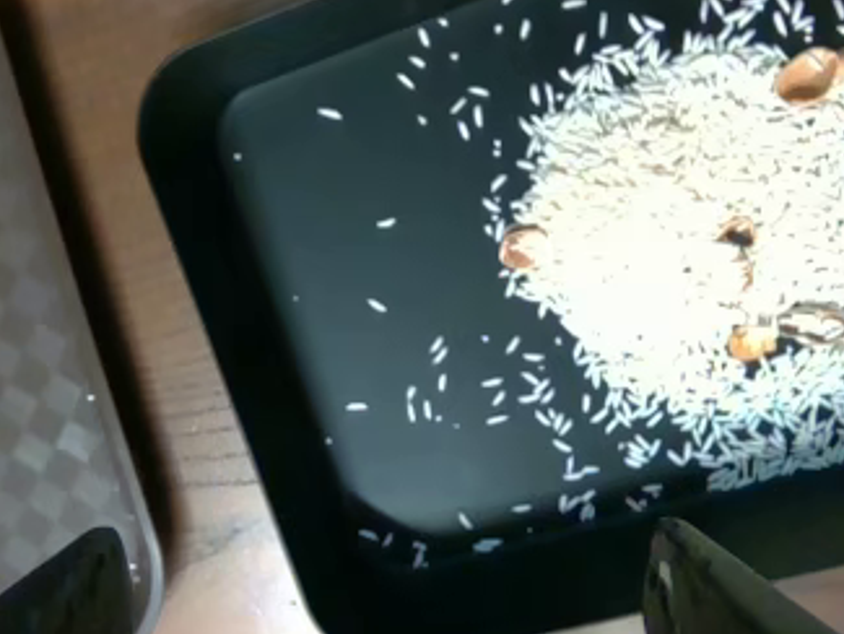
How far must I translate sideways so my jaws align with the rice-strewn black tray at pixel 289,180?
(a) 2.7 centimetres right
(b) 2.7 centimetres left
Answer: b
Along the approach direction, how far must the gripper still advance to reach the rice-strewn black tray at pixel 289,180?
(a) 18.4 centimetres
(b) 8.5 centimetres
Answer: a
